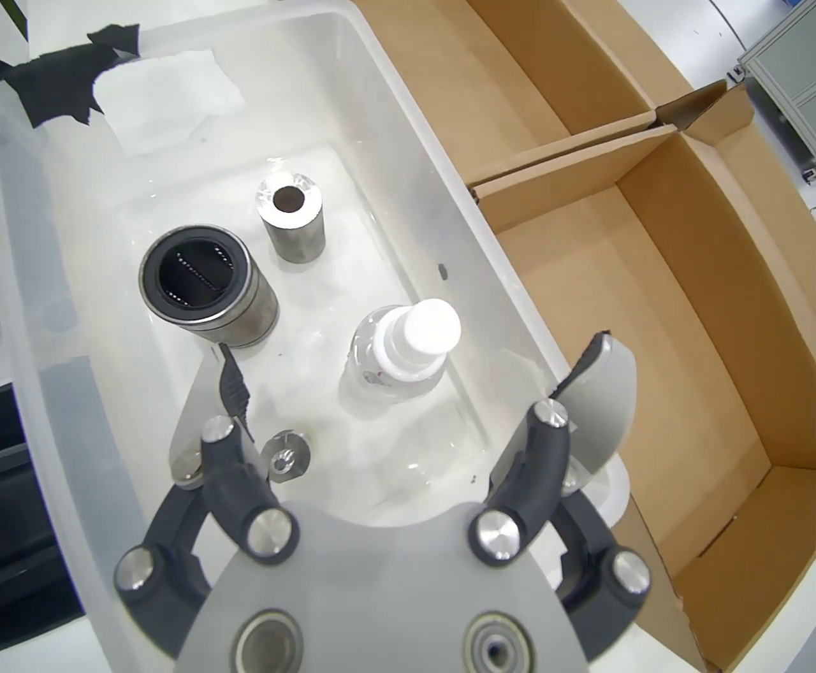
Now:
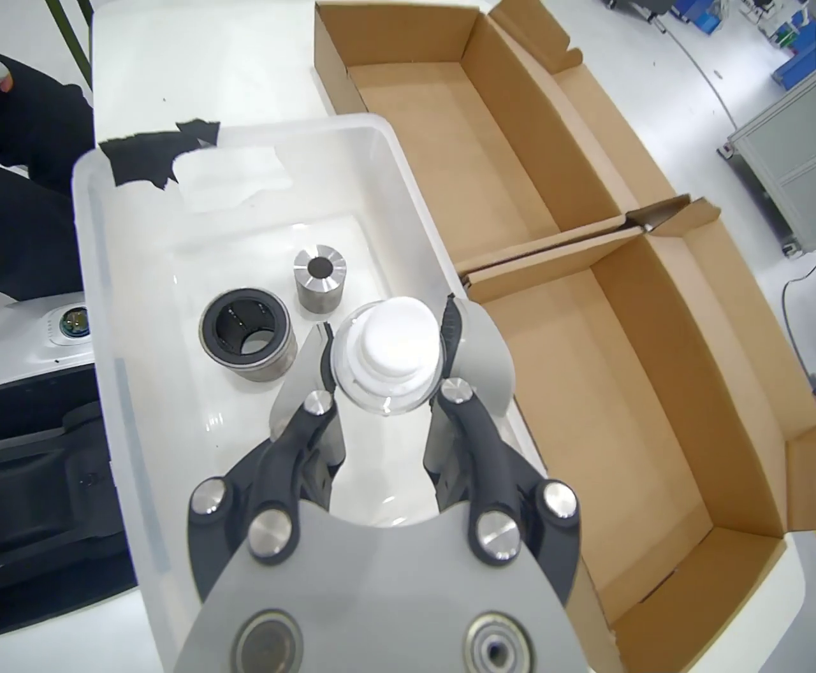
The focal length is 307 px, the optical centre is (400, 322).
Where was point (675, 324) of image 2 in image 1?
[723, 237]
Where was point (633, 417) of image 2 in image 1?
[678, 351]
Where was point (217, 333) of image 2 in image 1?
[163, 285]
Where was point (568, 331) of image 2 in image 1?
[597, 259]
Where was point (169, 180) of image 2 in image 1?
[92, 110]
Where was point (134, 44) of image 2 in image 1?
[72, 0]
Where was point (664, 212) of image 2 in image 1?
[701, 102]
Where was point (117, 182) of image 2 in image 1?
[33, 123]
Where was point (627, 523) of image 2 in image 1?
[679, 470]
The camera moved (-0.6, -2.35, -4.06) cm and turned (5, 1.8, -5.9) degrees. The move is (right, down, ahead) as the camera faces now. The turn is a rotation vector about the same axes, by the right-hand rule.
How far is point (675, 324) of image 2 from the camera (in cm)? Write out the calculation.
Same point in image 1: (723, 237)
Lens distortion: too large to triangulate
Estimated depth ≈ 28.2 cm
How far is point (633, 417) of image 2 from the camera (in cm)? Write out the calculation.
Same point in image 1: (678, 351)
Lens distortion: too large to triangulate
Estimated depth ≈ 30.0 cm
